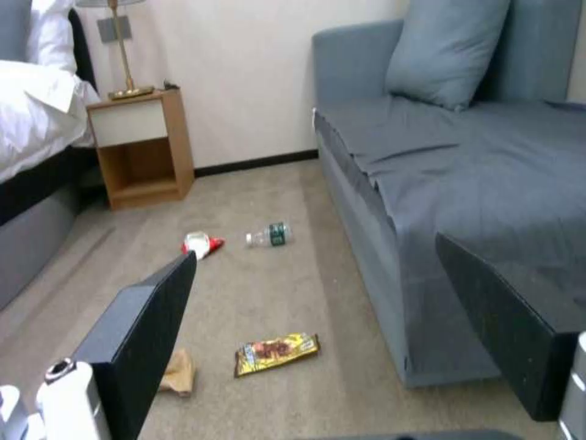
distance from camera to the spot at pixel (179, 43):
1760 mm
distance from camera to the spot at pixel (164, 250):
1248 mm
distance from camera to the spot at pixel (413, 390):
624 mm
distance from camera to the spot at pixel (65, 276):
1169 mm
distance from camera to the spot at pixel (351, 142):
884 mm
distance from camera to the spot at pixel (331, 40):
1653 mm
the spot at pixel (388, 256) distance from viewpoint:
558 mm
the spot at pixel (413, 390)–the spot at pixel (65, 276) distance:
1269 mm
